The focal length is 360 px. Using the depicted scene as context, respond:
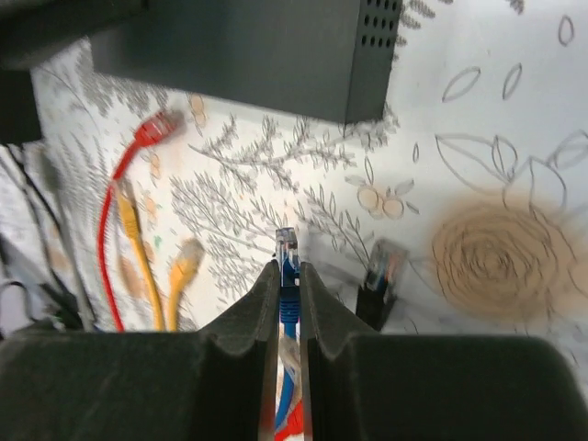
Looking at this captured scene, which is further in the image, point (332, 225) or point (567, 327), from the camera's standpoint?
point (332, 225)

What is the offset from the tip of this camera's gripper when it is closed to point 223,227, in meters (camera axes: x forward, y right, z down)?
(0.053, -0.038, -0.018)

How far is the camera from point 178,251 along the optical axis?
244mm

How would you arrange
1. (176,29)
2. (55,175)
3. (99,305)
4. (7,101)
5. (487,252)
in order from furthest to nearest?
(99,305) → (55,175) → (7,101) → (176,29) → (487,252)

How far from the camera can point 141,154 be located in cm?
23.6

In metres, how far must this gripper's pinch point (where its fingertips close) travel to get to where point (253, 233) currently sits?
0.046

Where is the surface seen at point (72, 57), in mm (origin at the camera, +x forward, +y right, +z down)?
(255, -159, -120)

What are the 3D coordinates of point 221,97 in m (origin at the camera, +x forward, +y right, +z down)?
(0.136, -0.027, -0.048)

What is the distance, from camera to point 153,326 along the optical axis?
31.0cm

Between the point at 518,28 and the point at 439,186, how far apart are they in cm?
4.8

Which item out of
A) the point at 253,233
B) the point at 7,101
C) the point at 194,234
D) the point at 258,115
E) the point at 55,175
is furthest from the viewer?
the point at 55,175

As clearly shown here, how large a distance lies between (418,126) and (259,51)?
2.27 inches

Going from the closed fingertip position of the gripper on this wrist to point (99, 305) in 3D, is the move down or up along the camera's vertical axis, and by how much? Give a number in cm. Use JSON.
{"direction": "down", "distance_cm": 6.9}

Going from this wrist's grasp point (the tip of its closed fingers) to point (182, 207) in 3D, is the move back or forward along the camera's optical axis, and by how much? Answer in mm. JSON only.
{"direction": "forward", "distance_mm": 74}

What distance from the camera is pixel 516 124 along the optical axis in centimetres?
10.1

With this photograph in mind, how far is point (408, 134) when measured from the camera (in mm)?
121

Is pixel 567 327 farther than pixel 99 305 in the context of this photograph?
No

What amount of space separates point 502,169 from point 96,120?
264 mm

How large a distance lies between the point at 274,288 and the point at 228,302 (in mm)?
120

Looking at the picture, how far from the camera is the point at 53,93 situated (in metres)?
0.295

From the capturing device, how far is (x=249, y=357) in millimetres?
43

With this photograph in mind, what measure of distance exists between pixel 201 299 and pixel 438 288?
6.42 inches

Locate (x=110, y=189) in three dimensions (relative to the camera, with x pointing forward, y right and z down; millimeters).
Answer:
(274, -140, -27)

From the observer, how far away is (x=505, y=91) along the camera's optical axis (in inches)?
3.93

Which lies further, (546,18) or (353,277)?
(353,277)

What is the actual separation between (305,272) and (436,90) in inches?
2.92

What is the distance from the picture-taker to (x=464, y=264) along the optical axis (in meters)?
0.123
